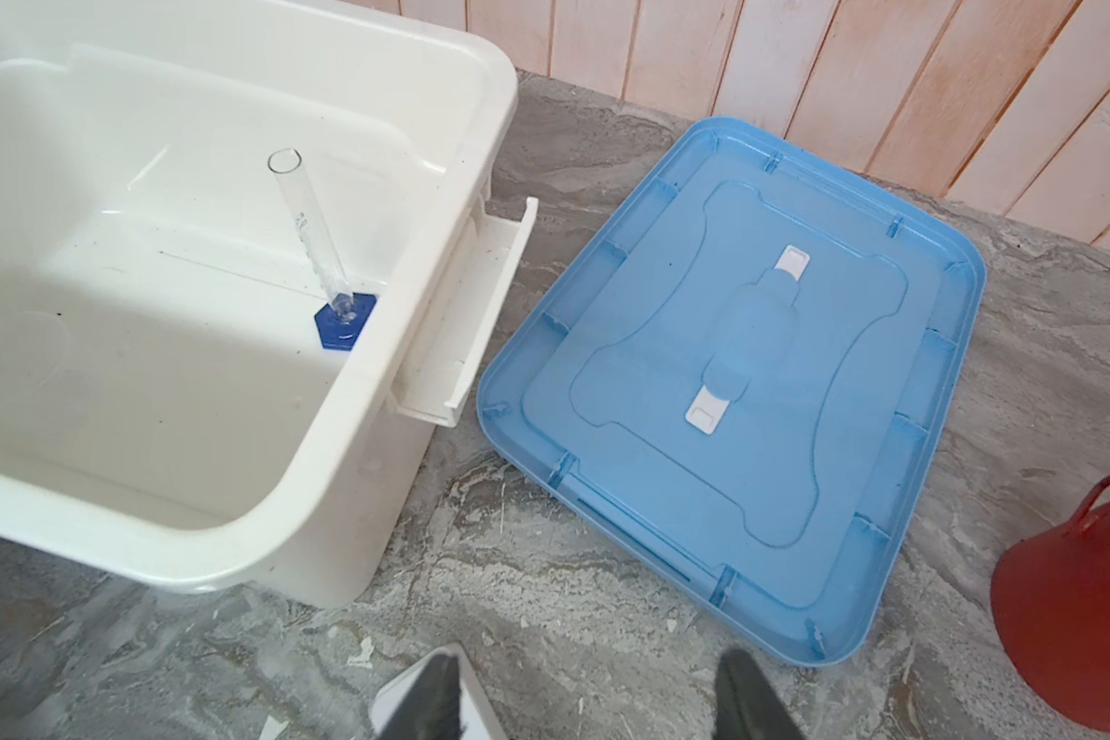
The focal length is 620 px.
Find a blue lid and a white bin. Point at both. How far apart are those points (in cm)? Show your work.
Blue lid: at (719, 388), depth ≈ 39.4 cm
White bin: at (30, 298), depth ≈ 39.1 cm
Offset in the image plane ≈ 43.5 cm
Depth offset = 39.4 - 39.1 = 0.3 cm
Total distance = √(offset in the image plane² + depth offset²) = √(43.5² + 0.3²) = 43.5 cm
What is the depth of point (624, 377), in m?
0.392
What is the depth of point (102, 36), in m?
0.331
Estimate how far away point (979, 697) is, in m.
0.320
